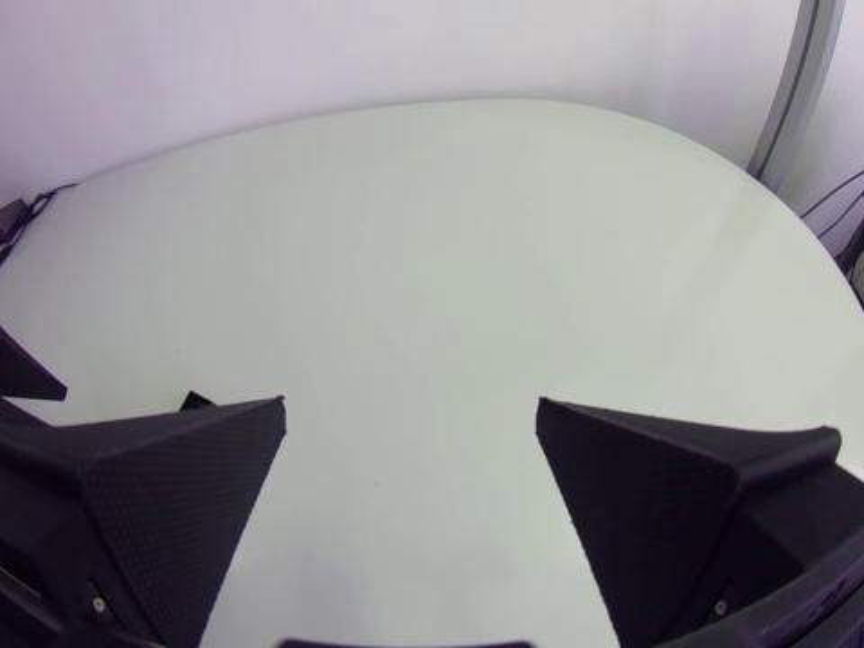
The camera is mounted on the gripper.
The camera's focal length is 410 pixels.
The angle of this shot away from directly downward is 33°.
